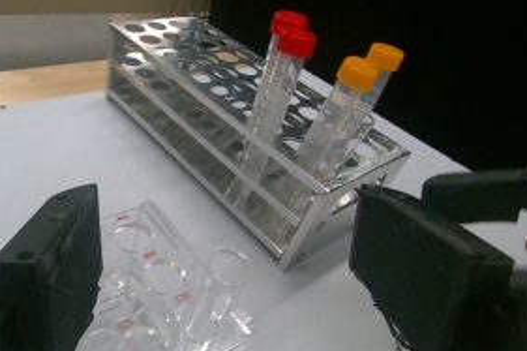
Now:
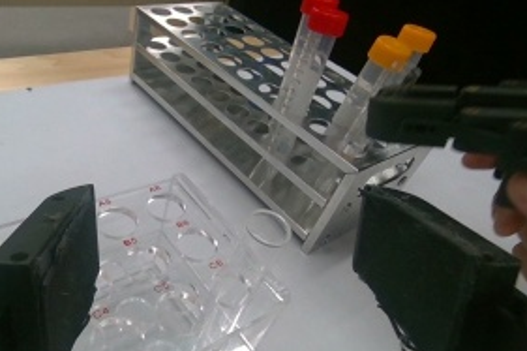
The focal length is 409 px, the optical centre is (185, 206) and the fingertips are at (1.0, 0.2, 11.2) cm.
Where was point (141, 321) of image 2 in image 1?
out of view
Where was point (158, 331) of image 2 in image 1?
out of view
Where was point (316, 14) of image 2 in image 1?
[284, 36]
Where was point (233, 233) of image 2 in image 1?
[201, 263]
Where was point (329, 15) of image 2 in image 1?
[297, 38]
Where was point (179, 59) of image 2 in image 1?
[153, 75]
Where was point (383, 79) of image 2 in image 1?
[353, 99]
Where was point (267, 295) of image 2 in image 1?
[234, 327]
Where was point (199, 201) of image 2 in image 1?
[168, 231]
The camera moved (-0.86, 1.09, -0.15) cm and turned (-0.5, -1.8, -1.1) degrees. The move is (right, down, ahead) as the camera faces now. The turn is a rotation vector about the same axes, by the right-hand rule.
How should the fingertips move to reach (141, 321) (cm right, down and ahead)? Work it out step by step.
Match in image 1: out of view, so can't triangulate
Estimated depth ≈ 13.9 cm
Right of the camera = (x - centre x) × depth / focal length = (141 - 185) × 13.9 / 409 = -1.5 cm
Down from the camera = (y - centre y) × depth / focal length = (321 - 206) × 13.9 / 409 = 3.9 cm
From the fingertips = (right, down, depth) - fingertips = (-1.5, 3.9, 13.9) - (1.0, 0.2, 11.2) = (-2.5, 3.7, 2.7) cm
Between the fingers? no
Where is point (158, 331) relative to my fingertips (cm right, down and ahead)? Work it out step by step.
Match in image 1: out of view, so can't triangulate
Estimated depth ≈ 13.8 cm
Right of the camera = (x - centre x) × depth / focal length = (158 - 185) × 13.8 / 409 = -0.9 cm
Down from the camera = (y - centre y) × depth / focal length = (331 - 206) × 13.8 / 409 = 4.2 cm
From the fingertips = (right, down, depth) - fingertips = (-0.9, 4.2, 13.8) - (1.0, 0.2, 11.2) = (-1.9, 4.0, 2.6) cm
Between the fingers? no
